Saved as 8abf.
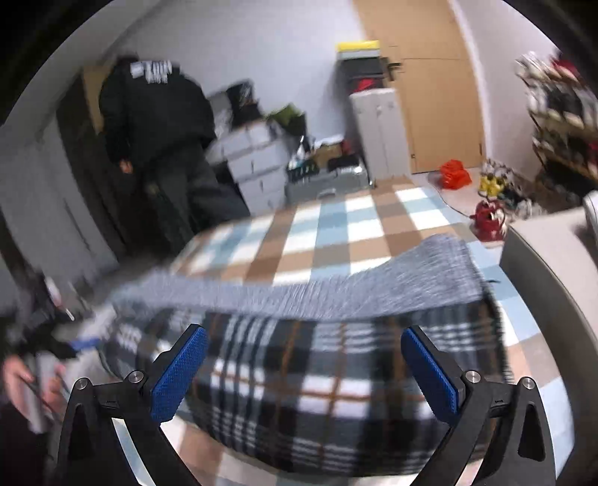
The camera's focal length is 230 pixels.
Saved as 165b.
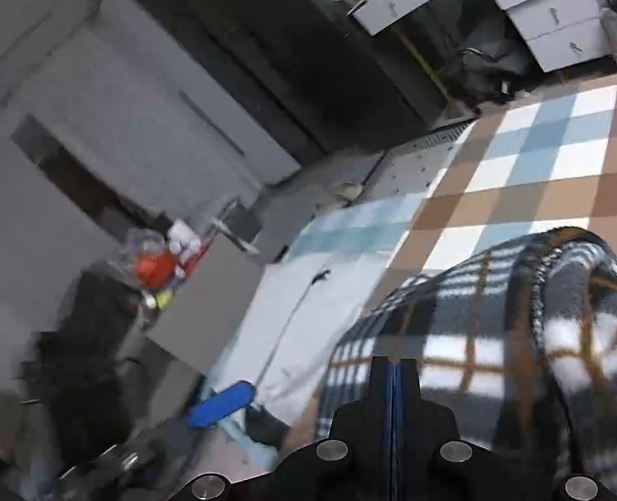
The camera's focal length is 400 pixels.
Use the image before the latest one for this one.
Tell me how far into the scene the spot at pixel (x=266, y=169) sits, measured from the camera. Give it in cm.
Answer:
~130.1cm
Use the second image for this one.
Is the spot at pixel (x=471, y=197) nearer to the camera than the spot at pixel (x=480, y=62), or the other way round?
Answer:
The spot at pixel (x=471, y=197)
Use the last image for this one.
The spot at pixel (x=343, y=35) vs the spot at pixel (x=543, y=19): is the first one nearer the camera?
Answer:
No
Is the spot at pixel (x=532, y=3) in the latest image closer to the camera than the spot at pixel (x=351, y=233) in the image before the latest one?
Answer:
No
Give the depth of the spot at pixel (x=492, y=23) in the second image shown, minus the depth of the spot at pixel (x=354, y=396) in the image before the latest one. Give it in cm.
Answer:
107.7cm
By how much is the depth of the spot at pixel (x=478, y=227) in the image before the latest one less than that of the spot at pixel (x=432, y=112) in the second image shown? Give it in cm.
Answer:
90.9cm
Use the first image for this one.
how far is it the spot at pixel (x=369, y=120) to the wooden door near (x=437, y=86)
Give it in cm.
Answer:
~80.7cm
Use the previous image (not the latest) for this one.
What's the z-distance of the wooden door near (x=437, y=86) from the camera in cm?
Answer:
~112.6cm
